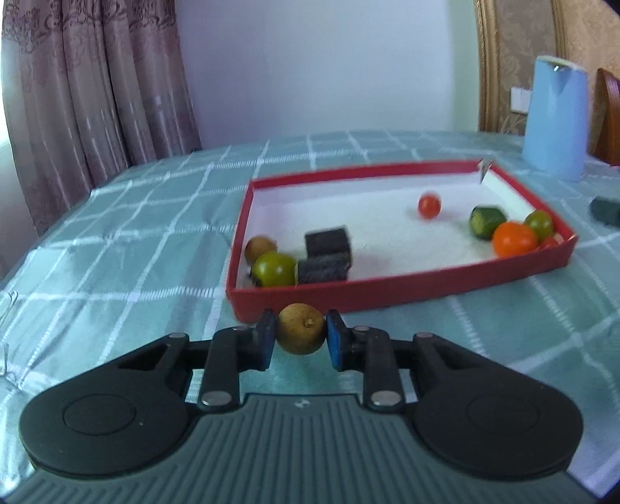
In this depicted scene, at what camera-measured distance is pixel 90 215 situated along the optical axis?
16.09 inches

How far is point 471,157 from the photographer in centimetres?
44.5

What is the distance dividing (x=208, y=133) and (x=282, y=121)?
0.369 metres

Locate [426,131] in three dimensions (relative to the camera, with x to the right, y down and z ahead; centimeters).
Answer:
(29.5, -27.3, 60.7)

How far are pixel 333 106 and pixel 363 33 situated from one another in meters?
0.330

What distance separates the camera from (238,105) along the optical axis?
1.122 meters

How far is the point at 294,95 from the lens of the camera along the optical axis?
105.8 cm

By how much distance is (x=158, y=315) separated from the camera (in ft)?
0.680

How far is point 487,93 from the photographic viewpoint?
75.3cm

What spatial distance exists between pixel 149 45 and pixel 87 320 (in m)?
1.173

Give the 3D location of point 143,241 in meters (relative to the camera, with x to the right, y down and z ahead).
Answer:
(-0.190, -0.006, 0.307)

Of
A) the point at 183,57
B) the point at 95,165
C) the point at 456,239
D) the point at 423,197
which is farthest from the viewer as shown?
the point at 183,57

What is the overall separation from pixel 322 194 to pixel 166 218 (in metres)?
0.204

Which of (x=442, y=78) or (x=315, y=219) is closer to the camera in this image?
(x=315, y=219)

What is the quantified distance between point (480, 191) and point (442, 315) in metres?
0.226

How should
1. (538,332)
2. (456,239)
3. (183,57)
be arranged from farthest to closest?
(183,57) > (456,239) > (538,332)

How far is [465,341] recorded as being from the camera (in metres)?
0.160

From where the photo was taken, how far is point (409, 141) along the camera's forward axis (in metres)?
0.536

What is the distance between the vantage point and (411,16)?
76.1 centimetres

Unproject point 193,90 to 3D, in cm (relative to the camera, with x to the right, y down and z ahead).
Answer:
(-49.8, -70.7, 111.5)

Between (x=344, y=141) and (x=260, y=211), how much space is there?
0.316 meters

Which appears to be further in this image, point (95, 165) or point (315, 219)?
point (95, 165)
